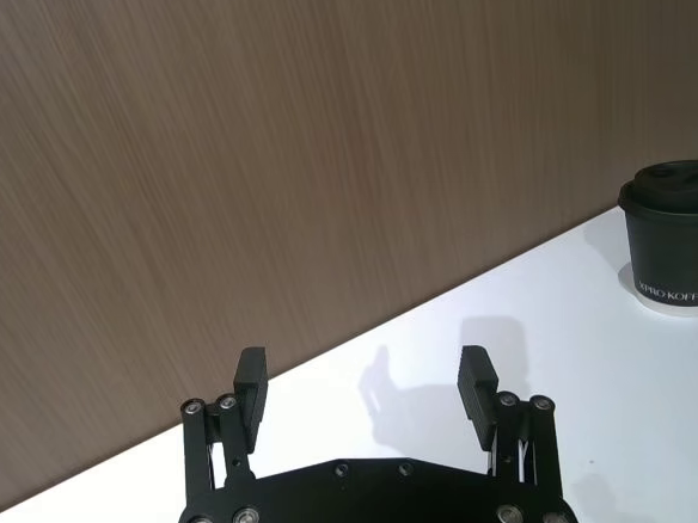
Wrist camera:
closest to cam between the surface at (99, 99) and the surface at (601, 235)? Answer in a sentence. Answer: Of the surface at (99, 99) and the surface at (601, 235), the shallower in depth is the surface at (99, 99).
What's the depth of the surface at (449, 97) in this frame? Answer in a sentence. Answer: In this image, the depth of the surface at (449, 97) is roughly 42.8cm.
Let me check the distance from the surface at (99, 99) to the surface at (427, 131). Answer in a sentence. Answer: In the real scene, the surface at (99, 99) and the surface at (427, 131) are separated by 26.5cm, point to point.
